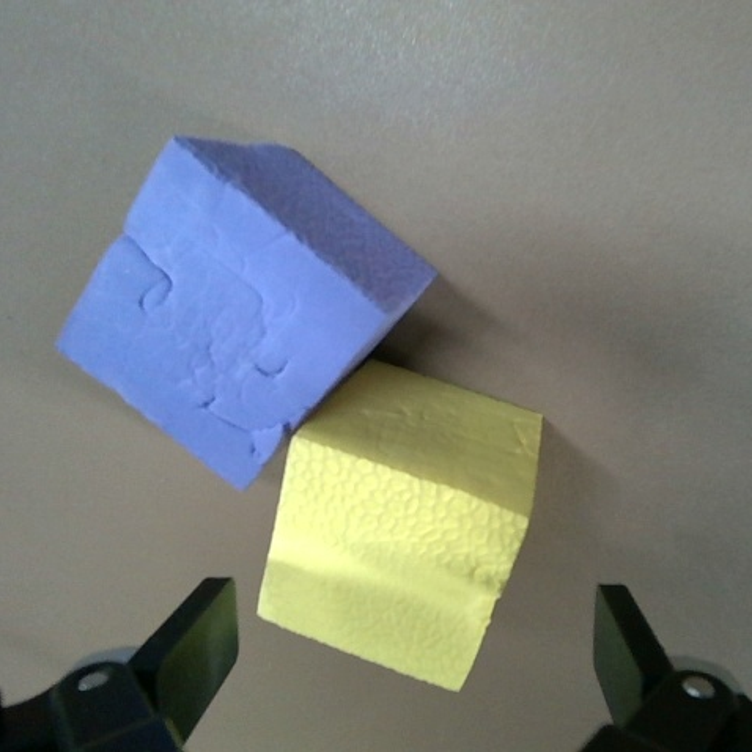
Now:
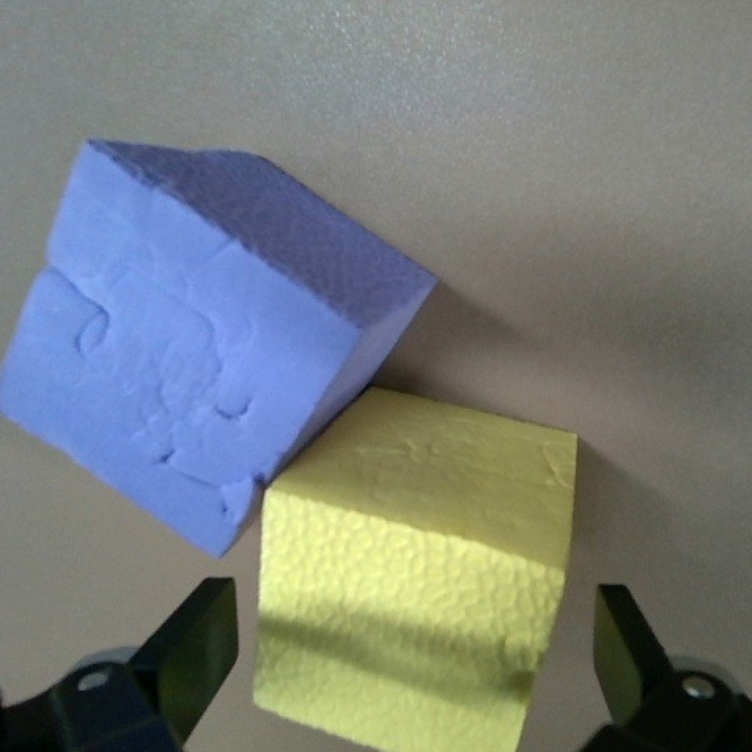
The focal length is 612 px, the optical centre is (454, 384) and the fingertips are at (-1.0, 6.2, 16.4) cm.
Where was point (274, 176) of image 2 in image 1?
[307, 171]
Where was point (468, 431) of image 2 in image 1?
[452, 404]
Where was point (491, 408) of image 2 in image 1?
[472, 386]
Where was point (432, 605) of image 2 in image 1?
[419, 539]
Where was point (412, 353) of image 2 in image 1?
[407, 334]
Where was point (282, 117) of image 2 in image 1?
[316, 118]
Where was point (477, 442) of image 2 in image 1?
[460, 414]
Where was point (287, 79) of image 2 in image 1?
[324, 86]
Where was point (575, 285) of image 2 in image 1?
[553, 288]
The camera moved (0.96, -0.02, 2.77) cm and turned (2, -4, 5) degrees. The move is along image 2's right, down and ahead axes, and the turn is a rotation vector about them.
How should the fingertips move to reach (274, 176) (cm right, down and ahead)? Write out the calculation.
Same point in image 1: (307, 171)
Lens distortion: small
With the camera's turn undone = (307, 171) rotated by (-2, 4, -5) degrees = (336, 209)
Disparity in x = 336 - 274 = 62 px
Pixels from centre = 336 - 454 = -118 px
Depth = (focal length × move right - pixels from centre × move ahead) / disparity = (612 × 0.96 - (-118) × 2.77) / 62 = (587.52 - (-326.86)) / 62 = 914.38 / 62 = 14.7 cm
Right of the camera = (x - centre x) × depth / focal length = (274 - 454) × 14.7 / 612 = -4.3 cm
Down from the camera = (y - centre y) × depth / focal length = (176 - 384) × 14.7 / 612 = -5.0 cm
Offset = (right, down, depth) - fingertips = (-4.3, -5.0, 14.7) - (-1.0, 6.2, 16.4) = (-3.3, -11.2, -1.7) cm
If I closed now, would that point be between the fingertips? no
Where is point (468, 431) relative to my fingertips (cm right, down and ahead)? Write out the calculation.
Same point in image 1: (452, 404)
Lens distortion: small
With the camera's turn undone = (452, 404) rotated by (-2, 4, -5) degrees = (497, 424)
Disparity in x = 497 - 468 = 29 px
Pixels from centre = 497 - 454 = 43 px
Depth = (focal length × move right - pixels from centre × move ahead) / disparity = (612 × 0.96 - 43 × 2.77) / 29 = (587.52 - 119.11) / 29 = 468.41 / 29 = 16.2 cm
Right of the camera = (x - centre x) × depth / focal length = (468 - 454) × 16.2 / 612 = 0.4 cm
Down from the camera = (y - centre y) × depth / focal length = (431 - 384) × 16.2 / 612 = 1.2 cm
Offset = (right, down, depth) - fingertips = (0.4, 1.2, 16.2) - (-1.0, 6.2, 16.4) = (1.4, -5.0, -0.2) cm
If I closed now, would that point be between the fingertips? no
